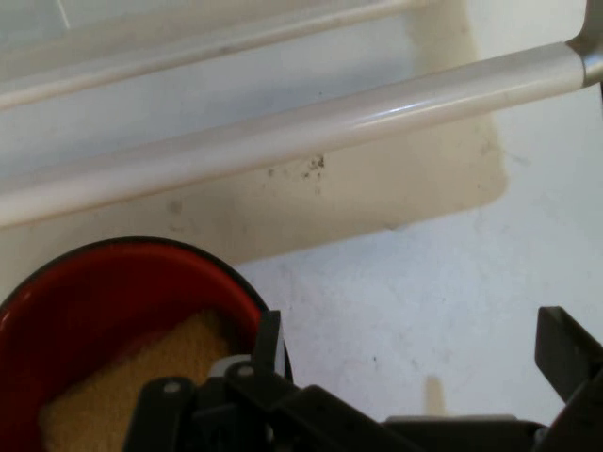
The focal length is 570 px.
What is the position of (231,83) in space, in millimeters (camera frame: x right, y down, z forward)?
(-44, -88, 353)

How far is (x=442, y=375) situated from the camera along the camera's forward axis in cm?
30.1

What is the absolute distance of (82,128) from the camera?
0.354 m

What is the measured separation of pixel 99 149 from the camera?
13.73 inches

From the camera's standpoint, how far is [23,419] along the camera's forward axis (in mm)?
270

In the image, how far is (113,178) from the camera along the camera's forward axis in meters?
0.218

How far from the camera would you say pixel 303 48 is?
35.5 centimetres

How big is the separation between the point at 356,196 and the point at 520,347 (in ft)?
0.390

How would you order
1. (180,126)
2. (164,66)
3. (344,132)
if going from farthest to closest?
(180,126), (344,132), (164,66)

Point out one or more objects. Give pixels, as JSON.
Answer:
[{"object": "toast", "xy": [141, 378]}]

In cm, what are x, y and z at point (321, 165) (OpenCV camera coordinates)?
(1.2, -3.5, 33.5)

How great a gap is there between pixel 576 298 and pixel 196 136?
0.710ft

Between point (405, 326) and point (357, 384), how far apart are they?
0.132 feet

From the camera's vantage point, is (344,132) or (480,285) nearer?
(344,132)

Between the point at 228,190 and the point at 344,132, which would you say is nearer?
the point at 344,132

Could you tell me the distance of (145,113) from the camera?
0.352m

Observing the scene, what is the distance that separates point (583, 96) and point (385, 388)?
0.202 m

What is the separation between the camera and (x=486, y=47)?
34.5 cm
